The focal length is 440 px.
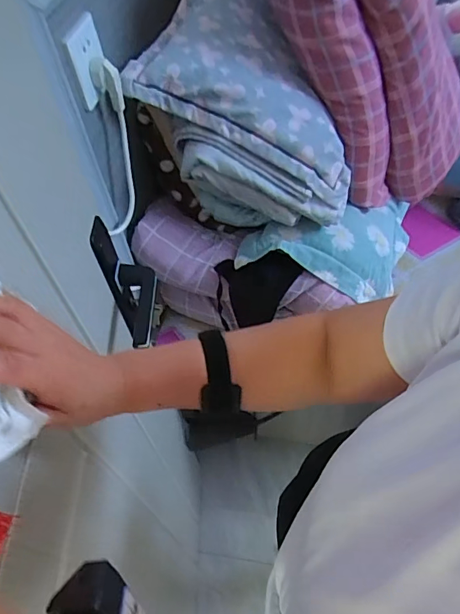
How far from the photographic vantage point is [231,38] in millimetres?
813

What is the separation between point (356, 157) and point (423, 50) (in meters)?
0.174

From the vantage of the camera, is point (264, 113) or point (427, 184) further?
point (427, 184)

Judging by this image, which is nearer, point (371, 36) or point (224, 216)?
point (371, 36)

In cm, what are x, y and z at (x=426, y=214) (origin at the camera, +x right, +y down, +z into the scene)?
(49.3, -21.2, 113.3)

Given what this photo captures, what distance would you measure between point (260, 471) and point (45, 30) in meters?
1.142

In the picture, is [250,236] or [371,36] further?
[250,236]

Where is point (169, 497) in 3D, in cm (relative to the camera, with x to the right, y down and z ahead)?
(-17.5, 57.3, 123.9)

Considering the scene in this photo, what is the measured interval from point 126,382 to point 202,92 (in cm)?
54.4

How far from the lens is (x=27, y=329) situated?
1.018 feet

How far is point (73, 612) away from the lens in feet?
0.662

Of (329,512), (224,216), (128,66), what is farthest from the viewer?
(224,216)

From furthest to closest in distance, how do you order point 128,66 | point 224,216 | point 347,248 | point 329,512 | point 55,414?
point 224,216 > point 347,248 > point 128,66 > point 55,414 > point 329,512

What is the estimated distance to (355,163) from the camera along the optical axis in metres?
0.837

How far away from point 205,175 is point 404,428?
2.037ft

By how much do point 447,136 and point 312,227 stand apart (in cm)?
33.8

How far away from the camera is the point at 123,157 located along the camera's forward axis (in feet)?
2.578

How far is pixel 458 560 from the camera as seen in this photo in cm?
16.8

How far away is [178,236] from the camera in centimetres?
86.7

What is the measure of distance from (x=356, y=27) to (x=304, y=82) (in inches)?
3.90

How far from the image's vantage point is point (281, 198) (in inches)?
30.89

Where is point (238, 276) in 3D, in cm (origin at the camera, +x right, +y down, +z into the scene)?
(2.0, -4.2, 83.1)

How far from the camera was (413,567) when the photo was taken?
184 mm
